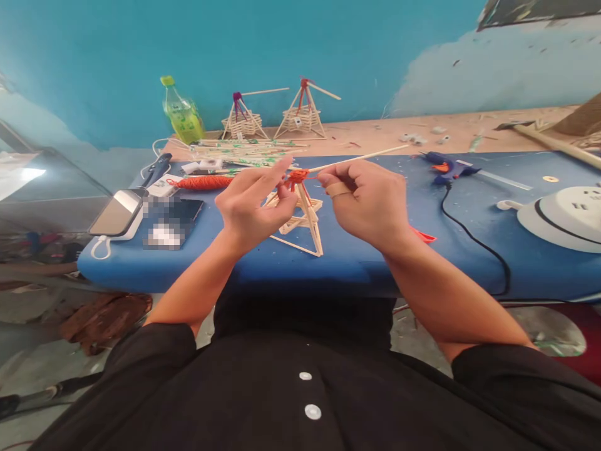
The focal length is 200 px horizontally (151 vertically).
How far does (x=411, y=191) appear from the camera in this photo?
47.7 cm

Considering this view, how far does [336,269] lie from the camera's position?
1.177ft

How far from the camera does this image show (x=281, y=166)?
218 mm

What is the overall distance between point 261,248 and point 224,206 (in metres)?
0.17

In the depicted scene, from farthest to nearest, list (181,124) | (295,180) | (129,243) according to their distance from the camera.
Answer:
(181,124) → (129,243) → (295,180)

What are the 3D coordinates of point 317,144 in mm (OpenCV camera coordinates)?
(41, -303, 593)

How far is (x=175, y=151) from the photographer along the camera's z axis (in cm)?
54.3

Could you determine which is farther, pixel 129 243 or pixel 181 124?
pixel 181 124

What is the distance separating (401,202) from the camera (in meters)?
0.23

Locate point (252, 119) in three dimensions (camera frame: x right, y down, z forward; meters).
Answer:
(-0.135, -0.387, 0.542)

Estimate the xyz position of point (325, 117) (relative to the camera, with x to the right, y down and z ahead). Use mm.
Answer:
(71, -454, 675)

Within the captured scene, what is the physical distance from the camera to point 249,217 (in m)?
0.21

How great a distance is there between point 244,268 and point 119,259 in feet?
0.83

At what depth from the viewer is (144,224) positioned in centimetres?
36.9

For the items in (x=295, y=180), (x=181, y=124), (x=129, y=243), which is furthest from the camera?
(x=181, y=124)

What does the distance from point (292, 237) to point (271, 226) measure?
0.14 m

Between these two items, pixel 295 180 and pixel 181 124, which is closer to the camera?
pixel 295 180

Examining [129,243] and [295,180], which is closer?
[295,180]

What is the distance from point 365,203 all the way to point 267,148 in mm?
426

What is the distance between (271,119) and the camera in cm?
67.0

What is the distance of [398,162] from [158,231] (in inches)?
23.30

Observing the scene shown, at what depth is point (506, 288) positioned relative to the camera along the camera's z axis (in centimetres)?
40.4

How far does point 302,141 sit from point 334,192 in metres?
0.44
